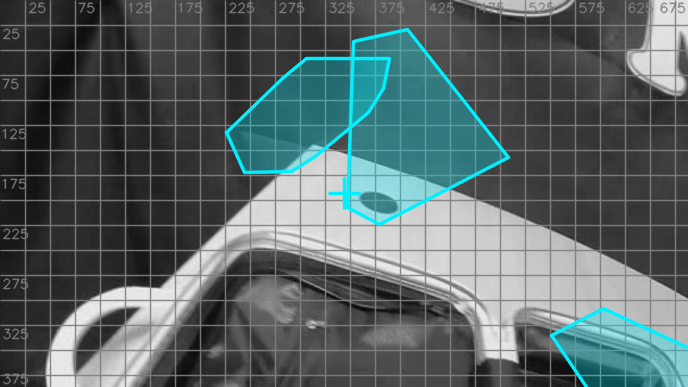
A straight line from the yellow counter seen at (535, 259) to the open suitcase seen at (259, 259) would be 43.3 cm long.
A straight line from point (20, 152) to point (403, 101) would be 61.9 cm long.
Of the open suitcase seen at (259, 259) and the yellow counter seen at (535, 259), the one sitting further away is the yellow counter.
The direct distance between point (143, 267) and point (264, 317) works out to 67.4 cm.
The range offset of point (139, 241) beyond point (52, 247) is 20.0 cm.
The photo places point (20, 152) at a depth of 53.7 cm.
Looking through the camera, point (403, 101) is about 66.3 cm away.
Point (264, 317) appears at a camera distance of 31.0 cm.
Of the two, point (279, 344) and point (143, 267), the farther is point (143, 267).
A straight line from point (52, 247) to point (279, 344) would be 58.1 cm long.
